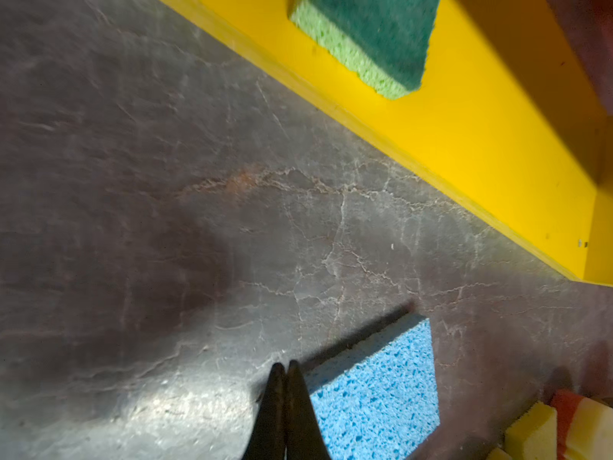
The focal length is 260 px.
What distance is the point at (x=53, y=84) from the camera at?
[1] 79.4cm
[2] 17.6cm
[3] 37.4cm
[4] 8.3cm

4

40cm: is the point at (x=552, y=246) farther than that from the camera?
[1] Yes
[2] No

2

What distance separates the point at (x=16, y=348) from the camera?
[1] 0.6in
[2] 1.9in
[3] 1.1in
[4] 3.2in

4

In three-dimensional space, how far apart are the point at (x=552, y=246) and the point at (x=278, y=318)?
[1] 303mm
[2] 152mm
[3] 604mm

1

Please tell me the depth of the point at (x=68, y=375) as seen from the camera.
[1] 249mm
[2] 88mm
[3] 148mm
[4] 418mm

2

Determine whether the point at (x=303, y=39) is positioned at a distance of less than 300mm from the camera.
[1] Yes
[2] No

1

